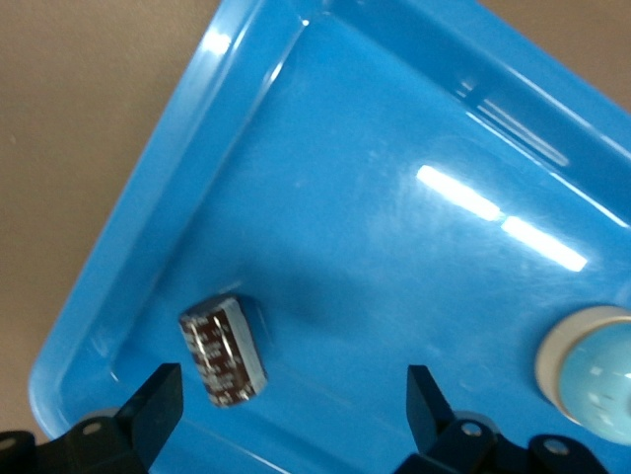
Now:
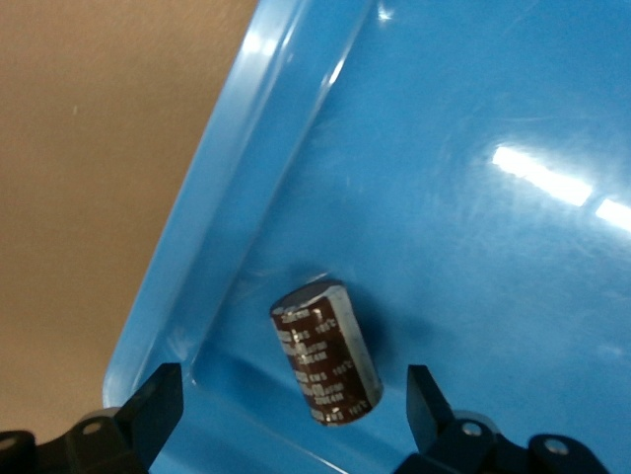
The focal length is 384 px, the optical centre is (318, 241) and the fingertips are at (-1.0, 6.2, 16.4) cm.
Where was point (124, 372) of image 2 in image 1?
[51, 367]
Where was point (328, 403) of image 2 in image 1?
[220, 390]
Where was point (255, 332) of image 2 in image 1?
[168, 332]
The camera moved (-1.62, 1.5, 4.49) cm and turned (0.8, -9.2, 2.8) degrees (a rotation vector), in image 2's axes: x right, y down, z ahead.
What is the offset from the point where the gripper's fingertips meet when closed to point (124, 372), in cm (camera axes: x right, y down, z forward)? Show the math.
Match in image 1: (51, 367)
Lens distortion: small, but the shift is too small to rely on once the turn is undone
Depth by eye ≈ 14.5 cm
Right of the camera = (x - centre x) × depth / focal length = (124 - 318) × 14.5 / 384 = -7.3 cm
Down from the camera = (y - centre y) × depth / focal length = (372 - 241) × 14.5 / 384 = 4.9 cm
Offset = (right, down, depth) - fingertips = (-7.3, 4.9, 14.5) - (-1.0, 6.2, 16.4) = (-6.3, -1.3, -1.9) cm
Between the fingers? no
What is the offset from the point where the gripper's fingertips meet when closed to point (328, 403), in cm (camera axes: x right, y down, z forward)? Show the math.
Match in image 1: (220, 390)
Lens distortion: small
Without the rotation = (220, 390) rotated by (-0.8, 9.2, -2.8) degrees = (291, 395)
Disparity in x = 291 - 328 = -37 px
Pixels from centre = 291 - 318 = -27 px
Depth = (focal length × move right - pixels from centre × move ahead) / disparity = (384 × (-1.62) - (-27) × 4.49) / (-37) = (-622.08 - (-121.23)) / (-37) = -500.85 / (-37) = 13.5 cm
Right of the camera = (x - centre x) × depth / focal length = (328 - 318) × 13.5 / 384 = 0.4 cm
Down from the camera = (y - centre y) × depth / focal length = (403 - 241) × 13.5 / 384 = 5.7 cm
Offset = (right, down, depth) - fingertips = (0.4, 5.7, 13.5) - (-1.0, 6.2, 16.4) = (1.4, -0.5, -2.9) cm
Between the fingers? maybe
